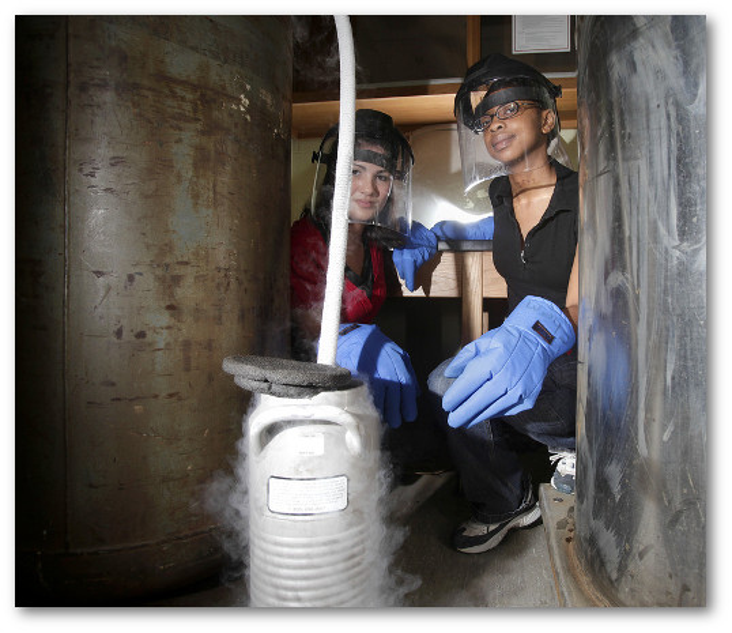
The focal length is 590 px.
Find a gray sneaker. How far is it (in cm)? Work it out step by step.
Pixel: (493, 531)
Endpoints: (453, 545), (540, 512)
Size in the image = √((540 - 453)² + (545 - 512)²) = 93 px
Physical size ≈ 22.7 cm
Distance = focal length · physical size / size in the image = 590 · 22.7 / 93 = 144.0 cm
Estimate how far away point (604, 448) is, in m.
0.907
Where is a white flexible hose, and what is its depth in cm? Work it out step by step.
Pixel: (339, 198)
Endpoints: (328, 364), (347, 18)
Size in the image = √((347 - 328)² + (364 - 18)²) = 347 px
Physical size ≈ 65.5 cm
Distance = focal length · physical size / size in the image = 590 · 65.5 / 347 = 111.4 cm
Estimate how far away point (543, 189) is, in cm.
180.4
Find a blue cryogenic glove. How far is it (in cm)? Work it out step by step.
Pixel: (506, 364)
Endpoints: (448, 421), (561, 311)
Size in the image = √((561 - 448)² + (421 - 311)²) = 158 px
Physical size ≈ 35.0 cm
Distance = focal length · physical size / size in the image = 590 · 35.0 / 158 = 130.7 cm
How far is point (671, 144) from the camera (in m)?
0.818
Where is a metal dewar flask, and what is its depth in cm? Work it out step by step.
Pixel: (313, 500)
Endpoints: (313, 606), (316, 394)
Size in the image = √((316 - 313)² + (606 - 394)²) = 212 px
Physical size ≈ 36.7 cm
Distance = focal length · physical size / size in the image = 590 · 36.7 / 212 = 102.1 cm
